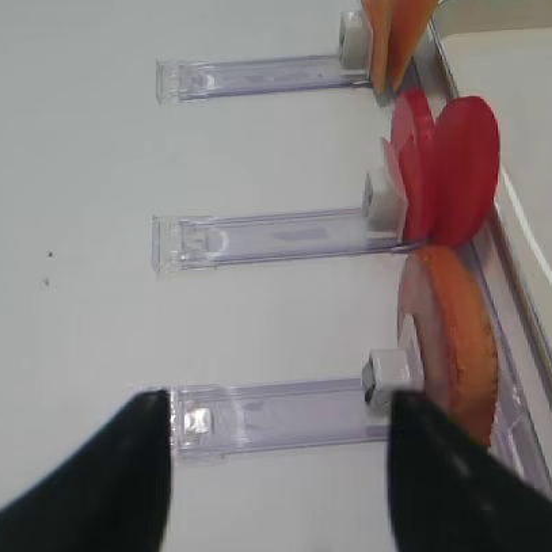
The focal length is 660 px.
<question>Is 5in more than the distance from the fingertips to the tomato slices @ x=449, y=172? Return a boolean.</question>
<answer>false</answer>
